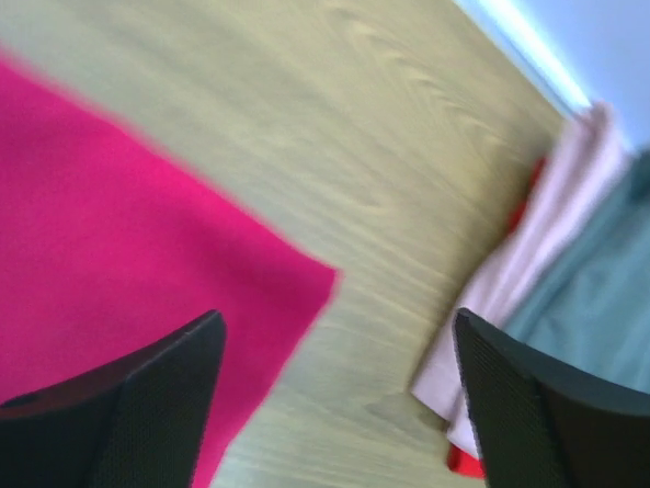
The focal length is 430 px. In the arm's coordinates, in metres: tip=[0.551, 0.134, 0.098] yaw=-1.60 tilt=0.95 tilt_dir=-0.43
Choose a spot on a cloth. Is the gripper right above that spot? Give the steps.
Cloth: at (121, 248)
Where the gripper would land: (269, 298)
Offset right in the picture ≈ -0.066 m
Offset up in the picture ≈ 0.025 m
Picture right, in the arm's axes = (cos(yaw), sin(yaw)) = (cos(-1.60), sin(-1.60)) = (-0.029, -1.000)
Picture up, in the arm's axes = (-sin(yaw), cos(yaw)) = (1.000, -0.029)
Move = offset right · picture right + offset up · picture up = -0.066 · (-0.029, -1.000) + 0.025 · (1.000, -0.029) = (0.027, 0.065) m
Goal = tip + move = (0.551, 0.134) + (0.027, 0.065) = (0.578, 0.199) m
Distance to move = √(0.027² + 0.065²) = 0.070 m
Lined up (within 0.02 m)? 0.070 ≥ 0.02, so no
